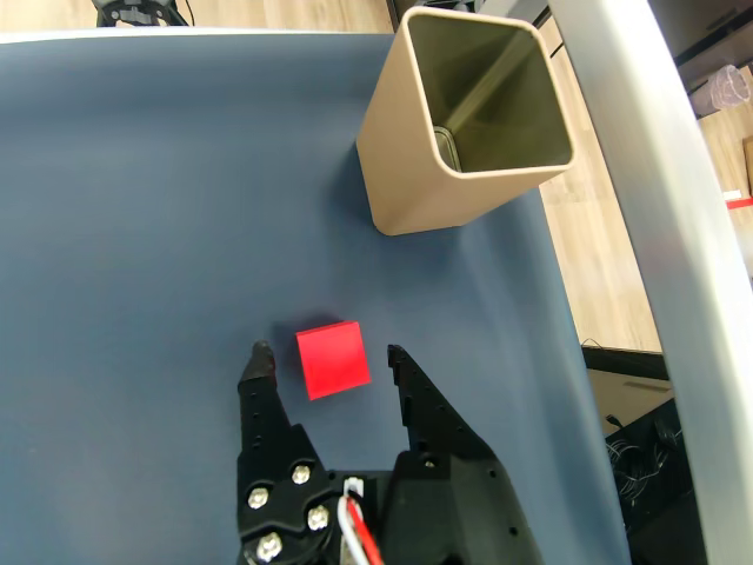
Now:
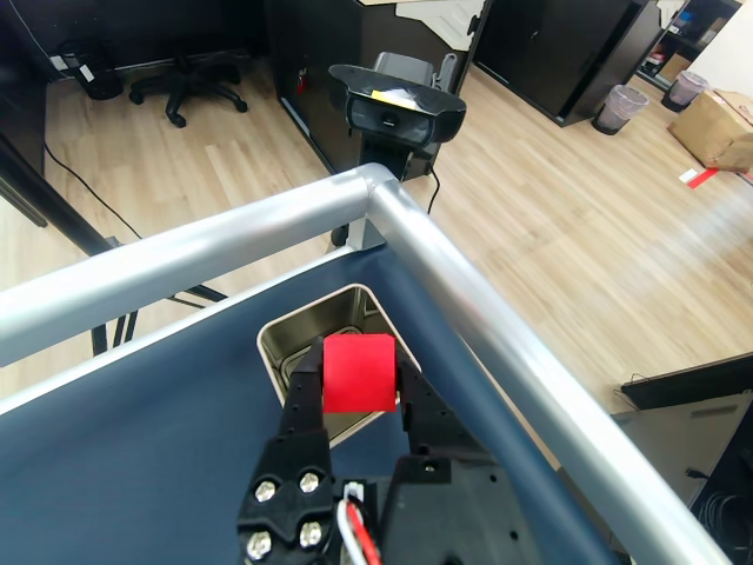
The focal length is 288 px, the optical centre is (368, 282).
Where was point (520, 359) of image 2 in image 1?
[675, 133]
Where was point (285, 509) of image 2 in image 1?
on the gripper
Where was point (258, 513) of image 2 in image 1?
on the gripper
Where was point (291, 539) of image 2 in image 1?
on the gripper
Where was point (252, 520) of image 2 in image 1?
on the gripper
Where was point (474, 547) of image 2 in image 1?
on the gripper
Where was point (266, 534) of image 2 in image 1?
on the gripper
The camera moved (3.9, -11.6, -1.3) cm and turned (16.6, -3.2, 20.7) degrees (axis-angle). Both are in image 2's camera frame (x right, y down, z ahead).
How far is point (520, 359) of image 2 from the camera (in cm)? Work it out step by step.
Same point in image 1: (675, 133)
Lens distortion: small
Corrected for the turn = (675, 133) rotated by (-16.6, 3.2, -20.7) degrees = (609, 132)
Parallax in y = 132 − 359 = -227 px
Pixels from centre = 132 − 282 = -150 px
Depth = (focal length × move down − pixels from centre × move ahead) / parallax = (288 × (-11.6) − (-150) × (-1.3)) / (-227) = (-3340.8 − 195) / (-227) = -3535.8 / (-227) = 15.6 cm
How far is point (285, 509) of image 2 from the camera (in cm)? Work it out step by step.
Same point in image 1: it moves with the camera, so can't triangulate
Estimated depth ≈ 7.3 cm
